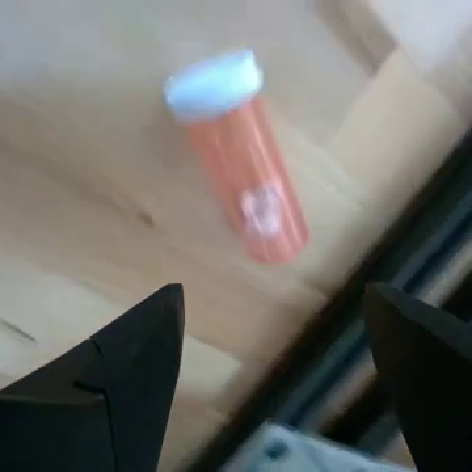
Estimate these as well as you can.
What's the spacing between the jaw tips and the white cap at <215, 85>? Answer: 6.6 cm
